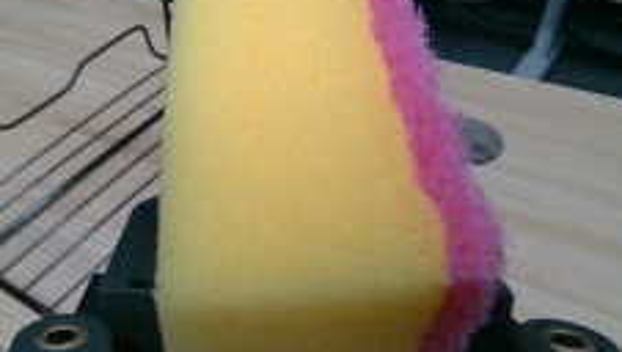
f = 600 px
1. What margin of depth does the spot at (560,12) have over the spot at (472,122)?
1.186 m
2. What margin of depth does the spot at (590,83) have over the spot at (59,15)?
1.148 m
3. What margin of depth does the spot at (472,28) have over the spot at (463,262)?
1.820 m
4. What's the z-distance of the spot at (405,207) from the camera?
0.049 m
